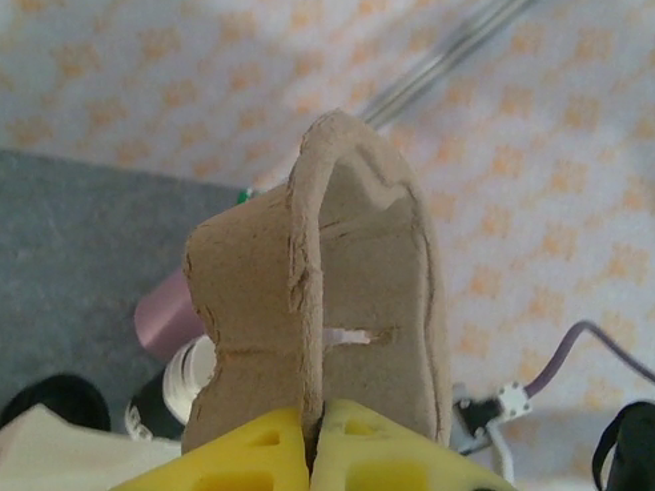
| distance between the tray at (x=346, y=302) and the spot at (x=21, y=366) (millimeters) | 504 |
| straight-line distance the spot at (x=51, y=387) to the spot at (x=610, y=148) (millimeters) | 746 |
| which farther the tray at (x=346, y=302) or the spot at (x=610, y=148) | spot at (x=610, y=148) |
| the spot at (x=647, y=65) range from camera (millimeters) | 705 |
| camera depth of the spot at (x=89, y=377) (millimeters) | 565 |
